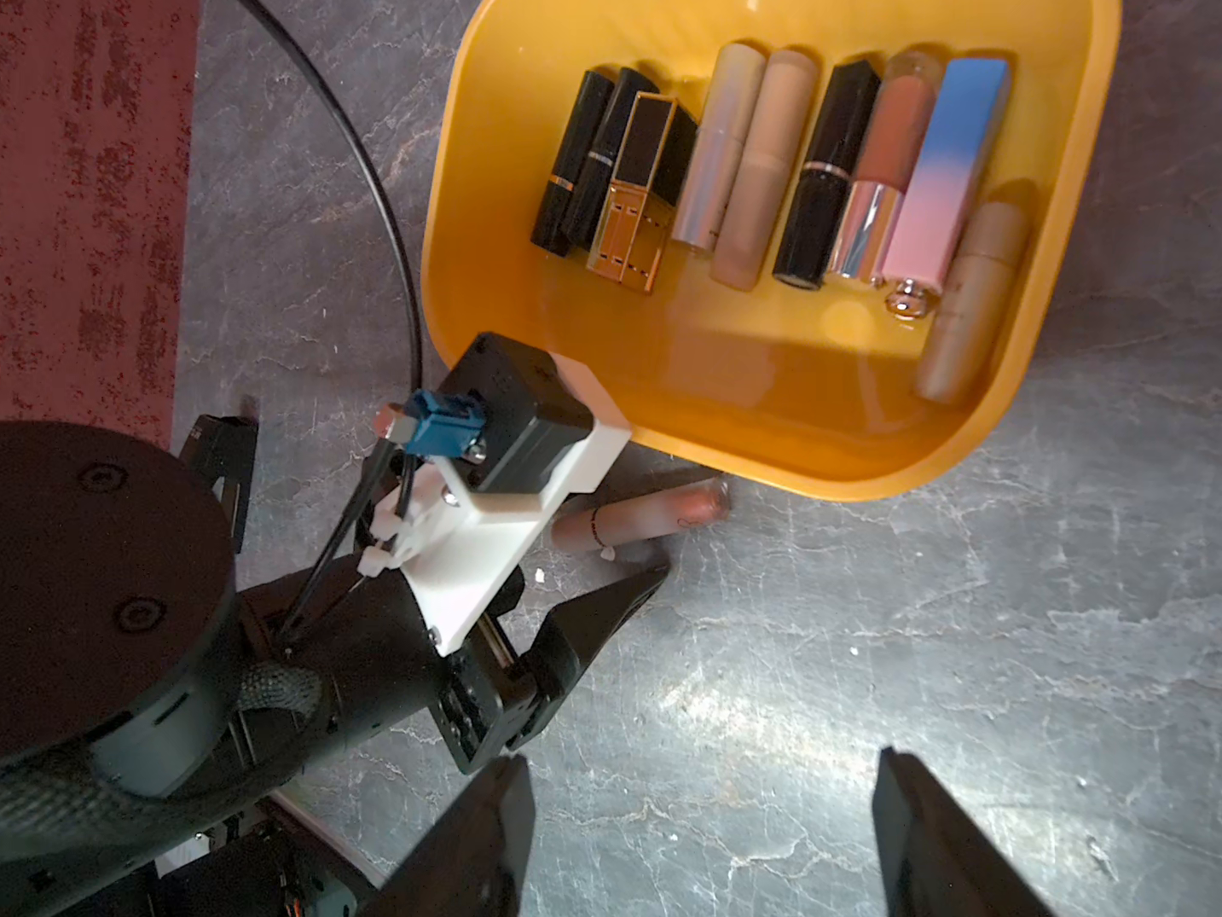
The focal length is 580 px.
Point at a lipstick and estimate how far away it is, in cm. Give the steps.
Pixel: (965, 122)
Edge pixels: (912, 175), (971, 195)
Span in pixels = sqrt((971 - 912)**2 + (195 - 175)**2) = 62 px
True span ~ 2.1 cm
Depth = focal length * true span / span in pixels = 580 * 2.1 / 62 = 19.6 cm
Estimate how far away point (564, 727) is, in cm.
30.5
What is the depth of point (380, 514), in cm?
19.2
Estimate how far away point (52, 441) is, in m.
0.106
